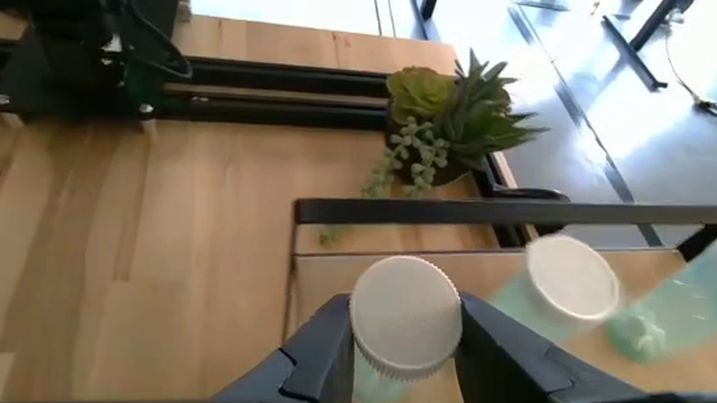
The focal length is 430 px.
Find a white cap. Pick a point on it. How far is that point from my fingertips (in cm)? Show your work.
Where the fingertips would meet: pixel (406, 310), depth ≈ 10.9 cm
White cap: pixel (405, 308), depth ≈ 9.5 cm
Ahead = object depth − fingertip depth = 9.5 − 10.9 = -1.4 cm
Right of the fingertips ≈ -0.2 cm
Down from the fingertips ≈ -0.3 cm
Total distance = √(ahead² + right² + down²) = √((-1.4)² + (-0.2)² + (-0.3)²) = 1.4 cm
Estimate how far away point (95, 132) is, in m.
0.37
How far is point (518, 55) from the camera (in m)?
2.38
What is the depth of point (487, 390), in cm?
7.9
